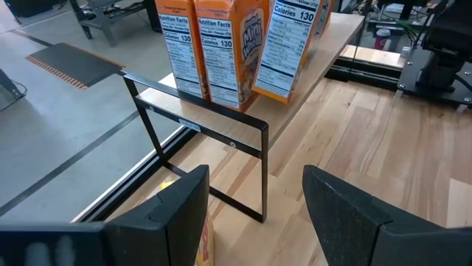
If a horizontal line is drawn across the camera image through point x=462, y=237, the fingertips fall above it.
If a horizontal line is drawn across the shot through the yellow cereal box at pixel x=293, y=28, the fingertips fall below it.
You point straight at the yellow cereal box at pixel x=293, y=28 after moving 3.8 cm right and 7.2 cm up.
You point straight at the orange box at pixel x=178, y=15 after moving 6.6 cm left and 8.4 cm up.
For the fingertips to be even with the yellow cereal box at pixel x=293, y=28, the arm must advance 12.7 cm.
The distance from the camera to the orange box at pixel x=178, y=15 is 22.3 cm.
